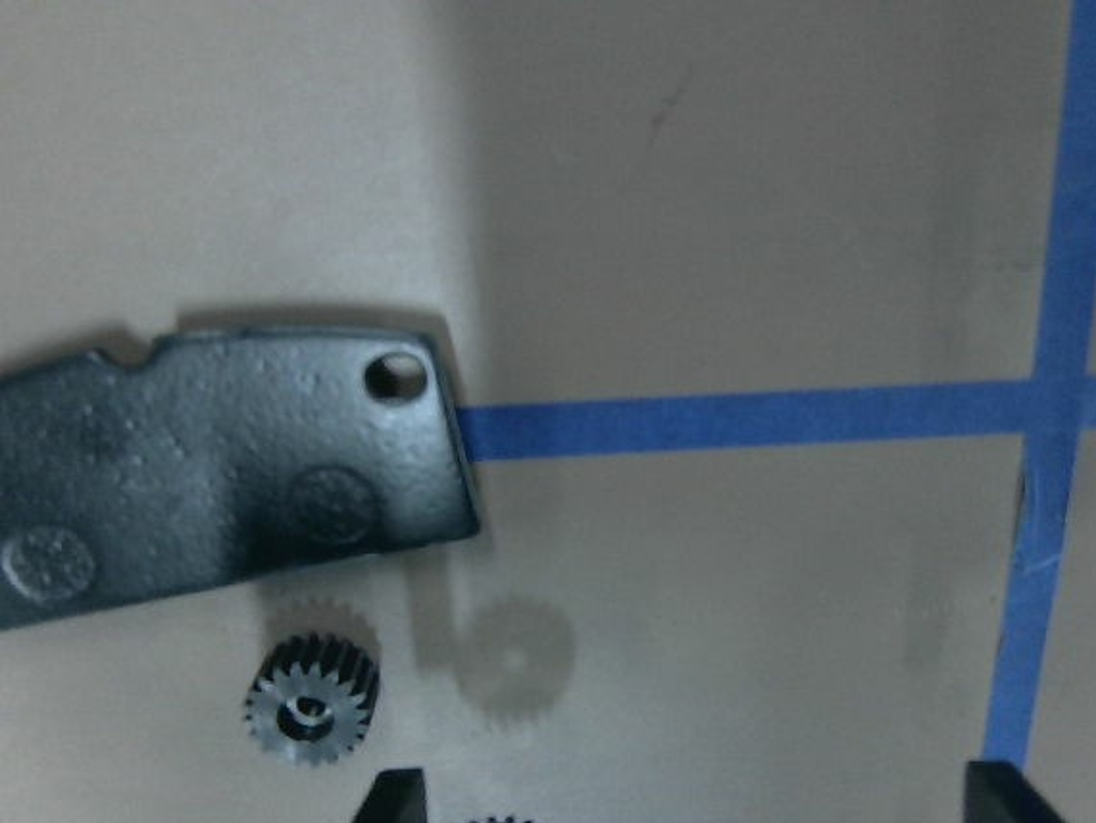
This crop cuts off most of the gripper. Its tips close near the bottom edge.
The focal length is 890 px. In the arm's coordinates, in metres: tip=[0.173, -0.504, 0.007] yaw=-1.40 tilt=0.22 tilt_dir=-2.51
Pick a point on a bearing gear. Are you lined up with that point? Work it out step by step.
Bearing gear: at (310, 706)
Where the gripper would land: (675, 732)
Offset right in the picture ≈ -0.066 m
Offset up in the picture ≈ 0.015 m
Picture right, in the arm's axes = (cos(yaw), sin(yaw)) = (cos(-1.40), sin(-1.40)) = (0.170, -0.985)
Picture up, in the arm's axes = (-sin(yaw), cos(yaw)) = (0.985, 0.170)
Move = offset right × picture right + offset up × picture up = -0.066 × (0.170, -0.985) + 0.015 × (0.985, 0.170) = (0.004, 0.068) m
Target = tip + move = (0.173, -0.504) + (0.004, 0.068) = (0.177, -0.436) m
Length of the move = √(0.004² + 0.068²) = 0.068 m
Lined up (within 0.02 m)? 0.068 ≥ 0.02, so no
